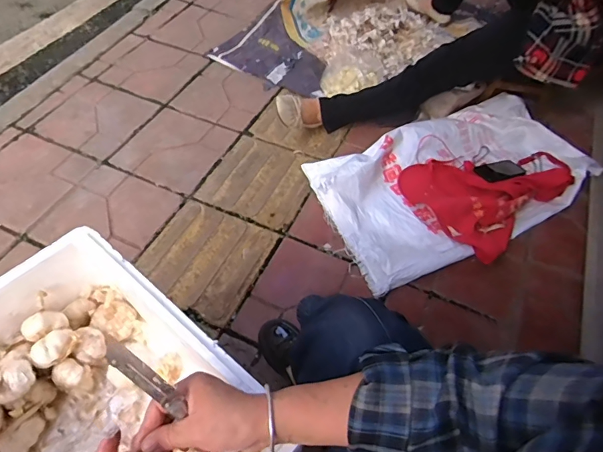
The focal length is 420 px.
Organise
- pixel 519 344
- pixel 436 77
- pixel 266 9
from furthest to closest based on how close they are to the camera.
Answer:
pixel 266 9 → pixel 436 77 → pixel 519 344

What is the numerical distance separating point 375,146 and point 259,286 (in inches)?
21.57

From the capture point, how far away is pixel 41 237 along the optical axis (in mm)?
1098

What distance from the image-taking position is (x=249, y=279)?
104.2 cm

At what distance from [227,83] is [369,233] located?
80.1 cm

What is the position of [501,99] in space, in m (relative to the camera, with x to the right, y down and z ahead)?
(0.685, -0.431, 1.426)

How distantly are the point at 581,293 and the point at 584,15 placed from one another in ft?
2.480

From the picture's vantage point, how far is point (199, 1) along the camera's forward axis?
6.029 ft

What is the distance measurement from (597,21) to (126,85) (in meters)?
1.477

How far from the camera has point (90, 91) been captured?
1.464 m

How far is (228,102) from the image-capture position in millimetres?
1461

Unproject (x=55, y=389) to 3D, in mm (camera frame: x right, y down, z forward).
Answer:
(-348, 231, 590)

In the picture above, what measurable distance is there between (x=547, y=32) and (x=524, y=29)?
2.41 inches

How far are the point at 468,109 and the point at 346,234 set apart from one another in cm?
66.9

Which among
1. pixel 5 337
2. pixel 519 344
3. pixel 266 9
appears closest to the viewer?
pixel 5 337

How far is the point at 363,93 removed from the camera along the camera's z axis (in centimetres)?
135.0

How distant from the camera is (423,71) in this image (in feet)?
4.344

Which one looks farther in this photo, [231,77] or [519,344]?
[231,77]

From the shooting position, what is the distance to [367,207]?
46.54 inches

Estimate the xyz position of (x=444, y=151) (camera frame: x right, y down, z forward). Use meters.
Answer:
(0.451, -0.235, 1.312)

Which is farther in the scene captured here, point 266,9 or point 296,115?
point 266,9

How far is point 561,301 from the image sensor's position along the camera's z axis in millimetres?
1065

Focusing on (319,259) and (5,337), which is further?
(319,259)
